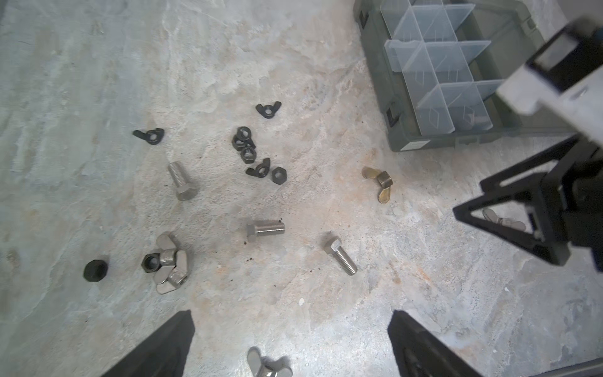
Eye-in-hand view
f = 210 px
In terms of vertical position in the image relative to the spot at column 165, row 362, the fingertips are further up.
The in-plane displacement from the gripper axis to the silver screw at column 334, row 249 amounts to 5.6cm right and 8.6cm down.
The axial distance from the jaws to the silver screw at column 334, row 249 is 15.2cm.
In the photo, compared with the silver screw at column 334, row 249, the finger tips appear lower.
